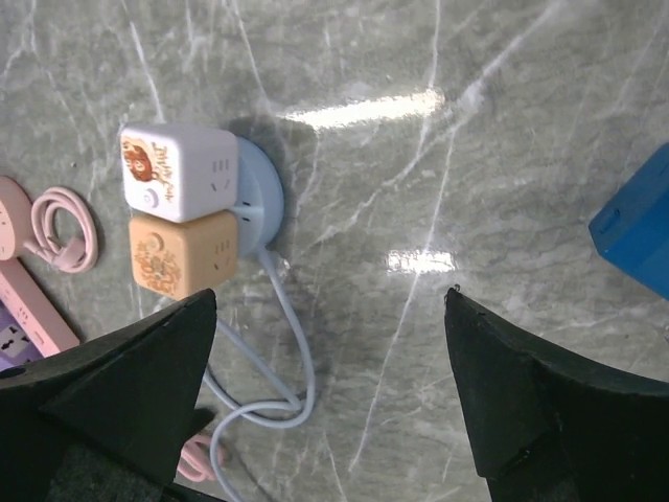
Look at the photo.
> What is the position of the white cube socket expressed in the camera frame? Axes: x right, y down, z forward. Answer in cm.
(-10.1, -5.1, 25.4)
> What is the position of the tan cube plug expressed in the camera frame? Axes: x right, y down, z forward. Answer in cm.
(-11.1, 0.7, 28.0)
